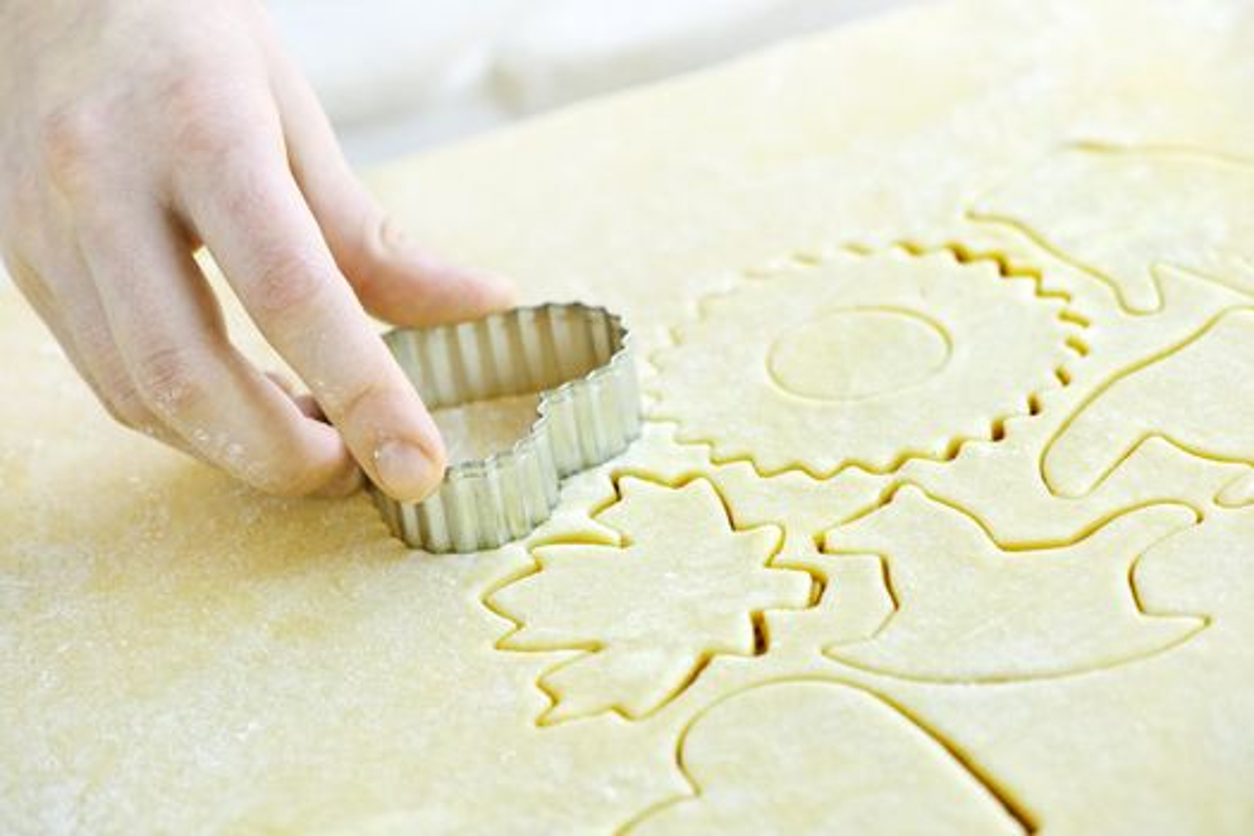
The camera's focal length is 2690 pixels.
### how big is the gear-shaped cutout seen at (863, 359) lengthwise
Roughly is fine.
Approximately 84 millimetres

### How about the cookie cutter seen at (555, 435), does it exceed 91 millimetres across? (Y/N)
N

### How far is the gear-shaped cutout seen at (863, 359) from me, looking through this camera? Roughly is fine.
Approximately 532 millimetres

